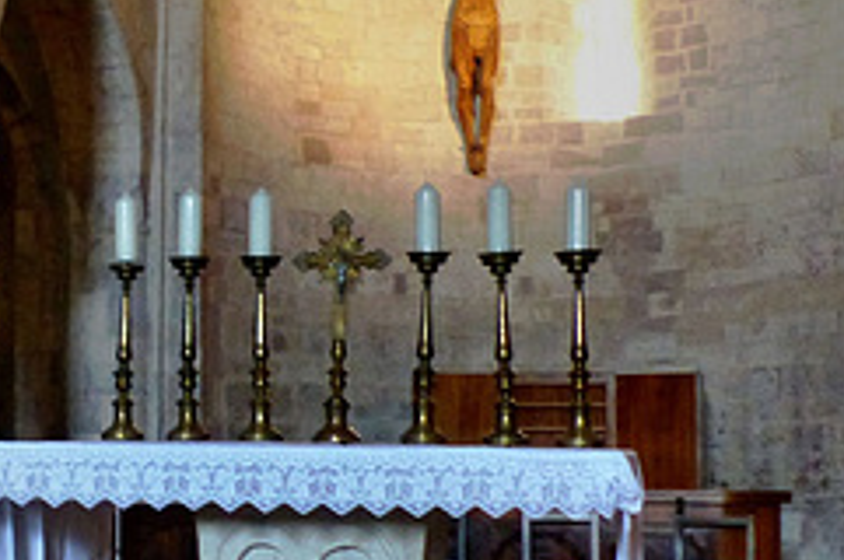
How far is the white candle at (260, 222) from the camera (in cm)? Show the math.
Opposite edges: (260, 188), (260, 257)
Actual span ≈ 22.4 cm
Span in pixels = 257 - 188 = 69 px
Focal length ≈ 1960 px
Distance from the camera = focal length * actual span / span in pixels = 1960 * 22.4 / 69 = 636.3 cm
